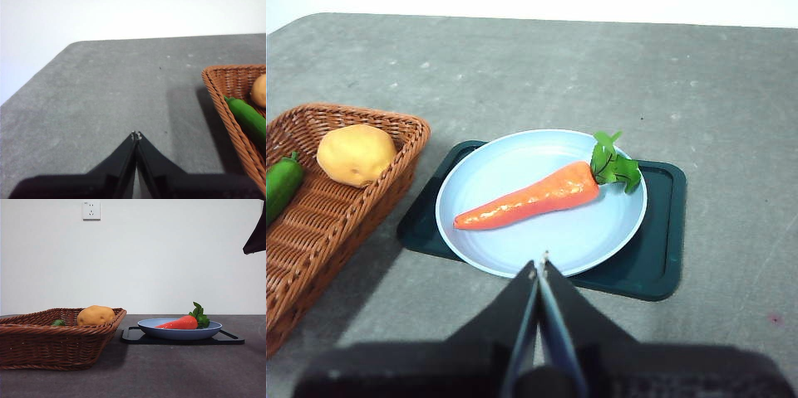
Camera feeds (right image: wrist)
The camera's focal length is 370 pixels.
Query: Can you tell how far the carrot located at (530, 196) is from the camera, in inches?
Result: Its depth is about 13.7 in.
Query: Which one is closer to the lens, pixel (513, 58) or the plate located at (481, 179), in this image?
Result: That's the plate located at (481, 179).
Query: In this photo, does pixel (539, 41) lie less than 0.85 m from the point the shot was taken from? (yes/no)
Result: yes
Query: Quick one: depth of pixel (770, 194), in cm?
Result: I'd estimate 37.3 cm.
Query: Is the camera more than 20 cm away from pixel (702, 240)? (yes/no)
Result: yes
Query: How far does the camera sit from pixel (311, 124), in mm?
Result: Somewhere near 451 mm.
